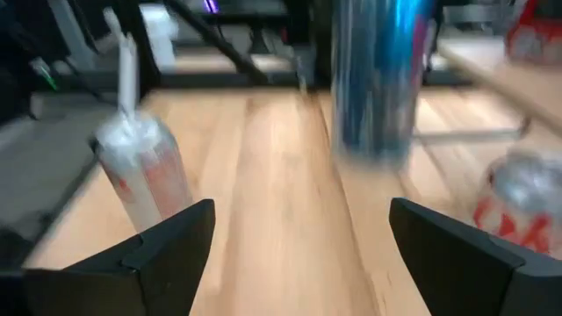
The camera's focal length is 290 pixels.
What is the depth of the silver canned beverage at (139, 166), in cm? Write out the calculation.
Physical size ≈ 6.1 cm
Edge pixels: (112, 182), (177, 147)
Size in the image = √((177 - 112)² + (182 - 147)²) = 74 px
Distance from the camera = focal length × physical size / size in the image = 290 × 6.1 / 74 = 23.9 cm
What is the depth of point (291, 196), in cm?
35.0
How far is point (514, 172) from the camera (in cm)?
20.7
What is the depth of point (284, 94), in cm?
56.0
